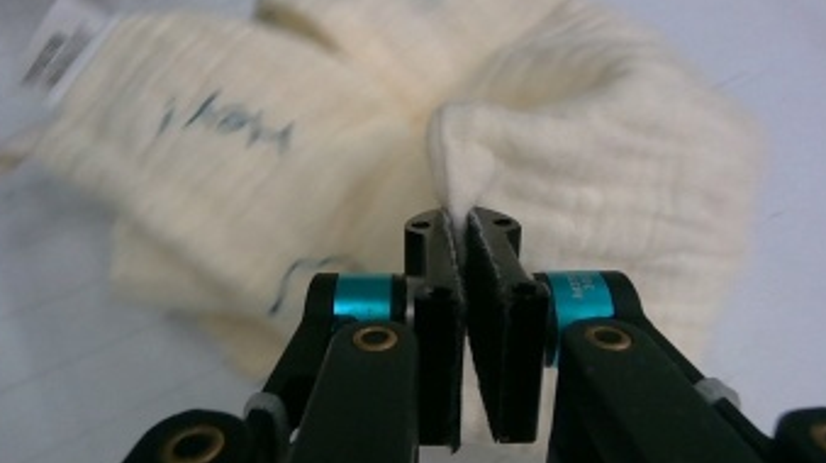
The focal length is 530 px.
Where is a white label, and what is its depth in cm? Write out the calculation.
Position in the image: (74, 30)
Edges: (34, 87), (91, 2)
Apparent size = √((91 - 34)² + (87 - 2)²) = 102 px
Actual size ≈ 2.7 cm
Distance from the camera = focal length · actual size / apparent size = 530 · 2.7 / 102 = 14.0 cm
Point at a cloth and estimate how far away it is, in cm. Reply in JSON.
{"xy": [415, 91], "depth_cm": 13.8}
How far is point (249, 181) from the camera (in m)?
0.098
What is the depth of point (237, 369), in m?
0.140
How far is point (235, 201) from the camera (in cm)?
9.6
